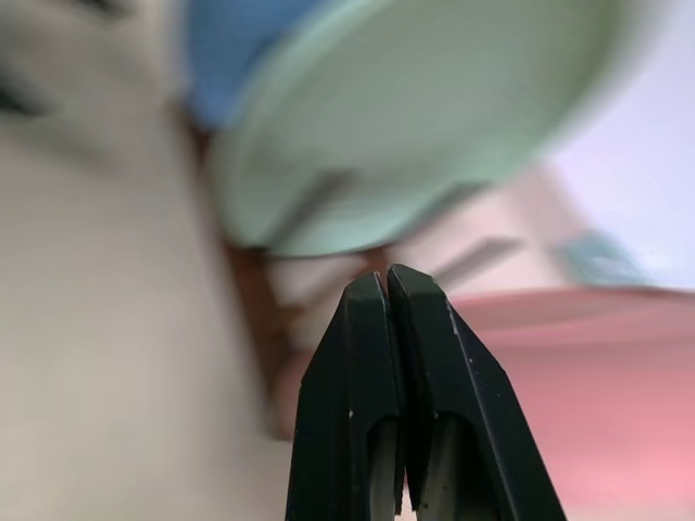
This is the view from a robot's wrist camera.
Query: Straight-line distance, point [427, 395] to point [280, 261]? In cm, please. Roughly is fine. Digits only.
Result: 19
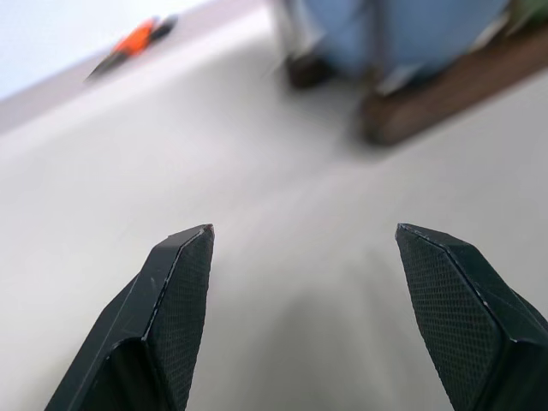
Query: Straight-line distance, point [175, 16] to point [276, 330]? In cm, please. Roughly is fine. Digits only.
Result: 60
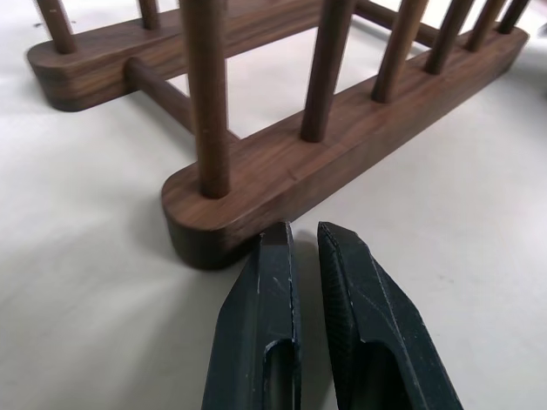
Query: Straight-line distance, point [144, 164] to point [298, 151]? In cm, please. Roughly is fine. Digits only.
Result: 6
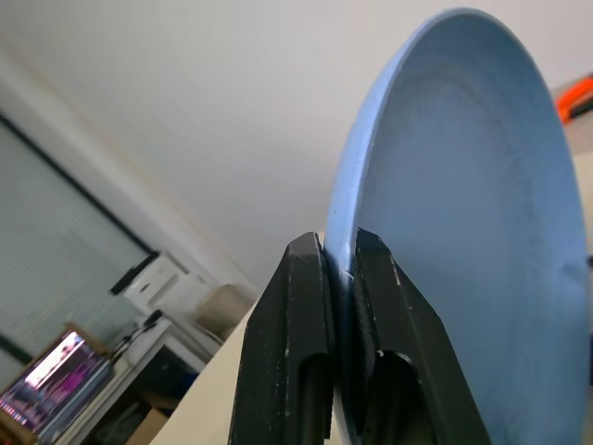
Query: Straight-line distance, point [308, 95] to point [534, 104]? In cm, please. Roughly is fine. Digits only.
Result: 66
